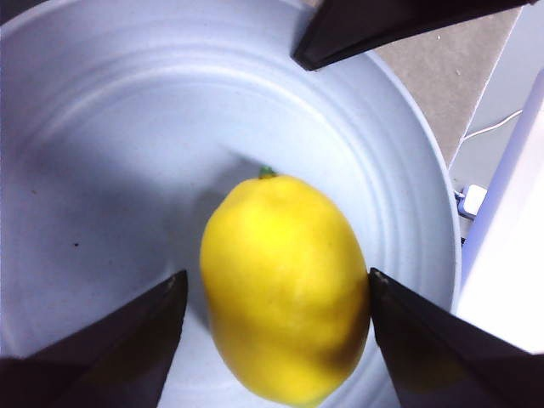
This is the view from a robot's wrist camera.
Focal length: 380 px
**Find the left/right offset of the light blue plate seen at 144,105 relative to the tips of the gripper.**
6 cm to the left

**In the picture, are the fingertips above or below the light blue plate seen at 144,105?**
below

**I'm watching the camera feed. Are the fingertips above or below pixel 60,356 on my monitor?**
above

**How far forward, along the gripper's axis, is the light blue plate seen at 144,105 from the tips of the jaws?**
7 cm

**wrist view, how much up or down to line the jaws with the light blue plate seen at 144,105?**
5 cm up

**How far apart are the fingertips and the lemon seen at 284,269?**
2 cm

